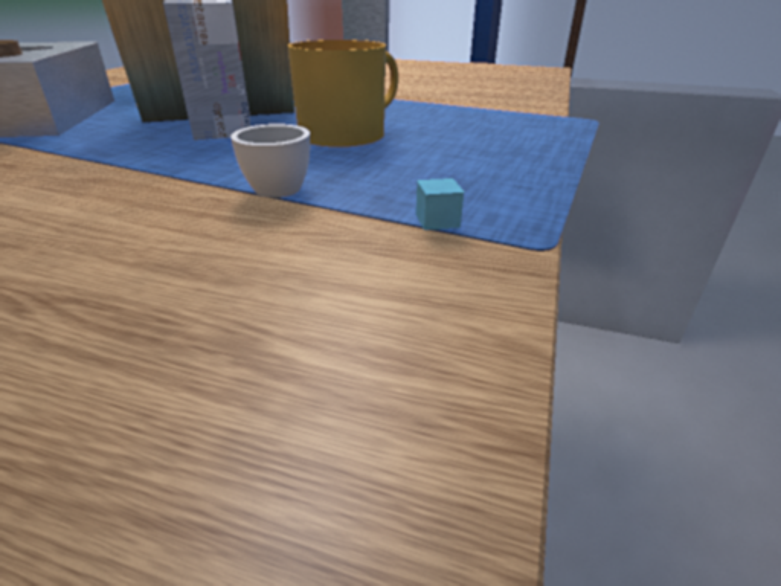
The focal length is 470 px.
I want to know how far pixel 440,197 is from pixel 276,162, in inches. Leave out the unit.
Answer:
4.7
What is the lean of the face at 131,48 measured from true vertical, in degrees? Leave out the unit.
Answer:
17
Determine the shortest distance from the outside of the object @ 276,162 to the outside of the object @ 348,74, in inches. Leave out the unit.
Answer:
3.5
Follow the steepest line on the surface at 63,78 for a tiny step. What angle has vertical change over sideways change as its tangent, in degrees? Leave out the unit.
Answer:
90
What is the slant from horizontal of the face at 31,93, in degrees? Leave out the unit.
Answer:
90
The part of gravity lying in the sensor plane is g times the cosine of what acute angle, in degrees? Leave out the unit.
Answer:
34
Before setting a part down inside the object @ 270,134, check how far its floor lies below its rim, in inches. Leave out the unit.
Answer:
1.6
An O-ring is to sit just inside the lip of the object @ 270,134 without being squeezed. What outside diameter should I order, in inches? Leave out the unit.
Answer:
1.9
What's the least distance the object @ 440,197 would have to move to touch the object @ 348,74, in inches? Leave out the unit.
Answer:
6.8
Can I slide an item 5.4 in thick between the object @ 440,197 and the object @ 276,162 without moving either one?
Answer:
no
